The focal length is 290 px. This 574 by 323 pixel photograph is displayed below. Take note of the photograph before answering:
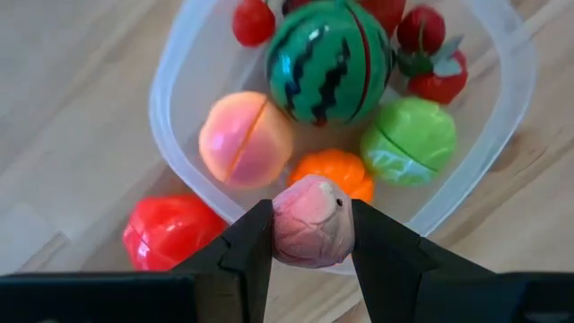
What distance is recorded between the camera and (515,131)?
0.197 m

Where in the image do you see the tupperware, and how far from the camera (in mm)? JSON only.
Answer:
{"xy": [182, 66], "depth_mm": 182}

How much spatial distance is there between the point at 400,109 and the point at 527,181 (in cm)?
12.9

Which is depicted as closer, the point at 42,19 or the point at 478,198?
the point at 42,19

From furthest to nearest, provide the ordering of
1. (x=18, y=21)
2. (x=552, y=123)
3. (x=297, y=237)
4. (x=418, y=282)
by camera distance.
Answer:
1. (x=552, y=123)
2. (x=18, y=21)
3. (x=297, y=237)
4. (x=418, y=282)

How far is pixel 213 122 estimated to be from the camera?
0.151 metres

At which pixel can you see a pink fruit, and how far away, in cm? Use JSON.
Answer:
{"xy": [308, 221], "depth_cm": 9.1}

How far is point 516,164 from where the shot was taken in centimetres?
20.2

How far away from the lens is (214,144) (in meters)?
0.149

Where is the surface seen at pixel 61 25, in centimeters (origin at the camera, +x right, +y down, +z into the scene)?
(-13.9, -8.5, 17.5)

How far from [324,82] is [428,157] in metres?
0.068

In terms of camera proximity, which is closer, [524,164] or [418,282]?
[418,282]

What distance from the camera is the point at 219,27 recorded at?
17.8cm

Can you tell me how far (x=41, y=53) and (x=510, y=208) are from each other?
0.331 m

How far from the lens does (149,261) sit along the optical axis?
0.162m

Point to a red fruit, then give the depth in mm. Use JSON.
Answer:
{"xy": [172, 231], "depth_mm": 163}

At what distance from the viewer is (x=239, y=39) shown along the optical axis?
16.6 cm

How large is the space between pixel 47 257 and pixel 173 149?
4.86 inches

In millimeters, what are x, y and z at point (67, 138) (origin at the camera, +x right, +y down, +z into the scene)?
(-146, -17, 189)

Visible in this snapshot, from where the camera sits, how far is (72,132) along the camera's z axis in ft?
0.618
